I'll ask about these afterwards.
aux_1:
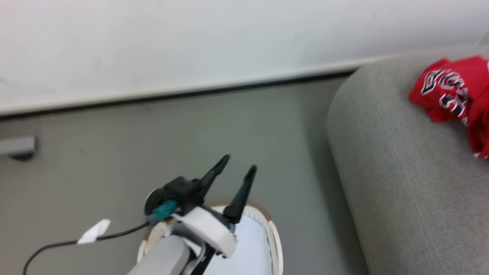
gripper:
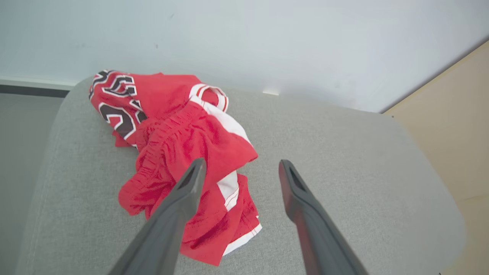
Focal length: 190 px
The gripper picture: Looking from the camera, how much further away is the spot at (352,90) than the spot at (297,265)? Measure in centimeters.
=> 43
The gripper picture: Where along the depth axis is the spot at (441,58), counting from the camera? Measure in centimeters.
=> 58
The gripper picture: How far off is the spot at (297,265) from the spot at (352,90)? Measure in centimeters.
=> 67
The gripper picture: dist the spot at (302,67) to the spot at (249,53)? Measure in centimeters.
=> 18
